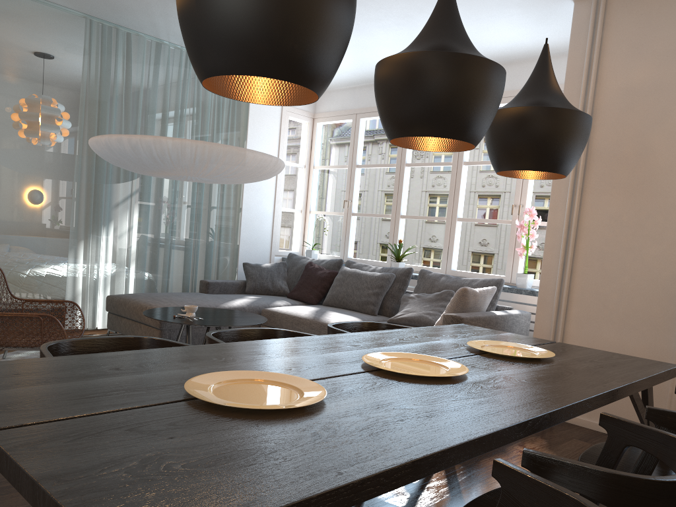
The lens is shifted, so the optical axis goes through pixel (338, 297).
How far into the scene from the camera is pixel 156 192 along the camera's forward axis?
563cm

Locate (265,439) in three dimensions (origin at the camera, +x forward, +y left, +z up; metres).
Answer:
(1.16, 0.14, -0.28)

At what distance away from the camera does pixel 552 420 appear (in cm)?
158

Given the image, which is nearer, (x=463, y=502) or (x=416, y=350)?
(x=416, y=350)

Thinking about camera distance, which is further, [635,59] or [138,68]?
[138,68]

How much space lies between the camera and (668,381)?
350cm

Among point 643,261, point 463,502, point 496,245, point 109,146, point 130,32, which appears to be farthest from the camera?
point 496,245

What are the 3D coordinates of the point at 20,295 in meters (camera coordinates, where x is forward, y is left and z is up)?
(4.88, 2.65, 0.02)

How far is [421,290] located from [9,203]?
137 inches

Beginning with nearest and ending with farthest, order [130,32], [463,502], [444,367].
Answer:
1. [444,367]
2. [463,502]
3. [130,32]

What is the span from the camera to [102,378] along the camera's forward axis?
1.49m

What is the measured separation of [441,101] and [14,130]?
13.9 feet

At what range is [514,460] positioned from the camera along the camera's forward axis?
122 inches

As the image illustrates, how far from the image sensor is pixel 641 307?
360cm

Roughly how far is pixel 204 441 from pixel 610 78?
367cm

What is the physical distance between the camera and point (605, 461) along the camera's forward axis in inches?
63.6

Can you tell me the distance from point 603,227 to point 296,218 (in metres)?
40.9

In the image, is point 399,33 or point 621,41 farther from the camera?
point 399,33

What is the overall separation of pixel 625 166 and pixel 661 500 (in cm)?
300

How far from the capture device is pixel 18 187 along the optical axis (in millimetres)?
4762

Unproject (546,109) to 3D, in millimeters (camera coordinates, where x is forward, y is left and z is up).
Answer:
(2157, -769, 695)

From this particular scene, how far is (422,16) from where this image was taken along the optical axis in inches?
172

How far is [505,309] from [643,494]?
3.58 metres
